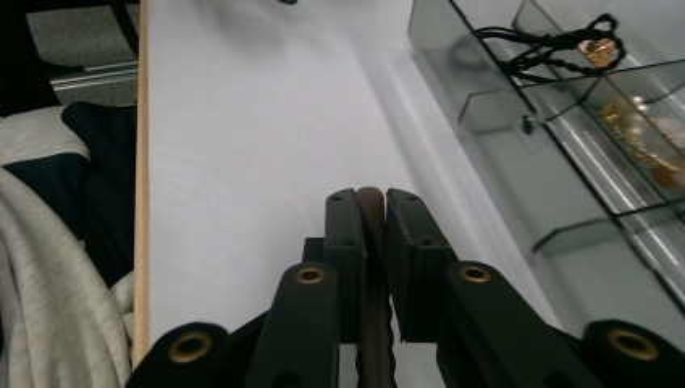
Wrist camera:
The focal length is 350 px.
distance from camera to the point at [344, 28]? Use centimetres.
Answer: The camera is 19.6cm from the point at [344, 28].
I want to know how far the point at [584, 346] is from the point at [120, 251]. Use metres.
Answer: About 0.228m apart.
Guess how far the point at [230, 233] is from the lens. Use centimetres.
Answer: 12.8cm, roughly.
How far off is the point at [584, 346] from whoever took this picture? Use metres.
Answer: The camera is 0.052m from the point at [584, 346].
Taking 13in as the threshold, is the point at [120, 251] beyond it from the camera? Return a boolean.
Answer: false
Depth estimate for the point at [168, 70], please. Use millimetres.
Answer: 172mm or so.
